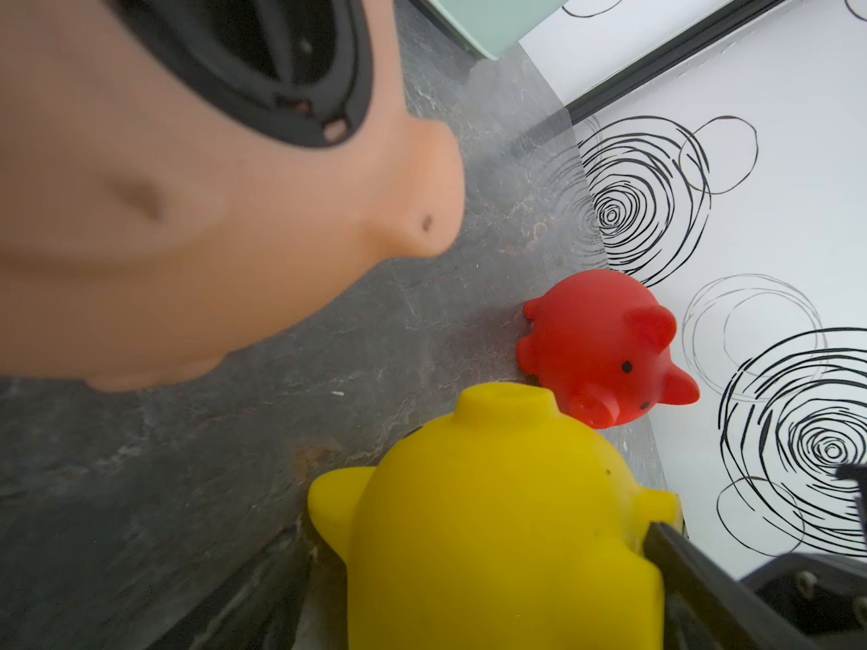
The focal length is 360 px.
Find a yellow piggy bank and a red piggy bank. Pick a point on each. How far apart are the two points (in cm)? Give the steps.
Yellow piggy bank: pixel (486, 535), depth ≈ 8.3 cm
Red piggy bank: pixel (595, 348), depth ≈ 24.2 cm
Gap across the image ≈ 8.4 cm
Depth gap = 24.2 - 8.3 = 15.9 cm
Distance = √(gap across the image² + depth gap²) = √(8.4² + 15.9²) = 18.0 cm
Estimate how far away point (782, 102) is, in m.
0.582
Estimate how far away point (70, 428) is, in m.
0.088
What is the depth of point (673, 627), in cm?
8.2
